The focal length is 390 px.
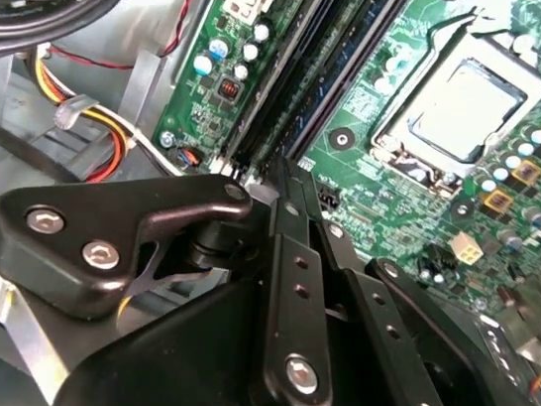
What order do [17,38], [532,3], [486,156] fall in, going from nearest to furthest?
[17,38] → [532,3] → [486,156]

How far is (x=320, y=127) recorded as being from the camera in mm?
183

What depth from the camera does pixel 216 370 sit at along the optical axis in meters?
0.066

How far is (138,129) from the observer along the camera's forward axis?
0.602ft

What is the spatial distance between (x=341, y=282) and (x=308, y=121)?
96mm

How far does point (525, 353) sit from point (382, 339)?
0.620 ft

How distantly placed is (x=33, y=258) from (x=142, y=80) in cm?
13.8

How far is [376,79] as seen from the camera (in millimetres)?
175

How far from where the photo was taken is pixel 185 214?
100 millimetres

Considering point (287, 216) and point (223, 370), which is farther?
point (287, 216)

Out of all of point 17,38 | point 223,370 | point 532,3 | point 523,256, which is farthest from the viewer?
point 523,256

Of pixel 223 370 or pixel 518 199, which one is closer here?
pixel 223 370

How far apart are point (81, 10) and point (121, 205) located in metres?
0.074

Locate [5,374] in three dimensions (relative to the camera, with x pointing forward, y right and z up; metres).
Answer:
(0.175, -0.123, -0.079)

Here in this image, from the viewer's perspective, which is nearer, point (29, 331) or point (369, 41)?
point (29, 331)

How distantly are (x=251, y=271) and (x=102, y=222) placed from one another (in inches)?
1.80

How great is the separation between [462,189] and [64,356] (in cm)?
19.1

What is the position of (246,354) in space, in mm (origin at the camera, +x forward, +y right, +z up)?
(72, -4, -28)

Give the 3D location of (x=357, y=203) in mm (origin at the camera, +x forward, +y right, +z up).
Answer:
(208, 46, 0)

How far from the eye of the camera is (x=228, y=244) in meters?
0.114

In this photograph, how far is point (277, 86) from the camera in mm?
169

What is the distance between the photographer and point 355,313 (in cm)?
9.2

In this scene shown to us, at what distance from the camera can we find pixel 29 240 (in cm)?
6.7
